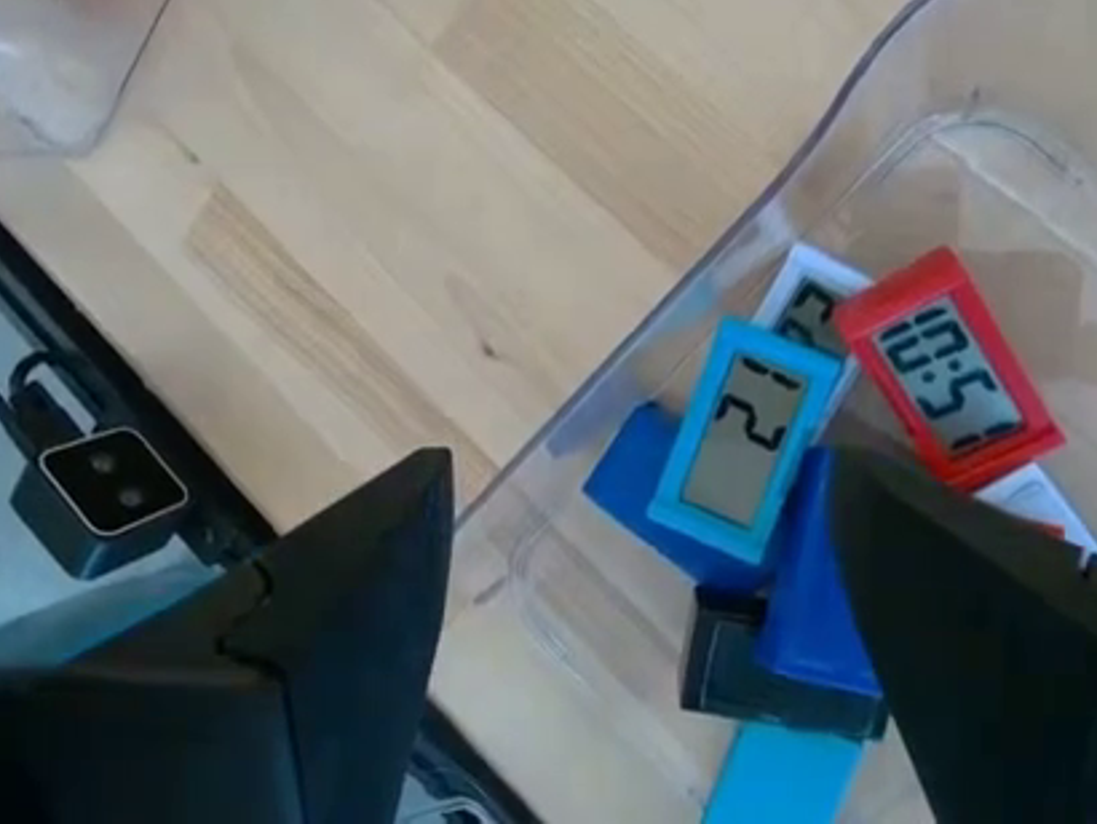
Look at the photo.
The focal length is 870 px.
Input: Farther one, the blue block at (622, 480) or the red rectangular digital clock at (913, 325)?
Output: The blue block.
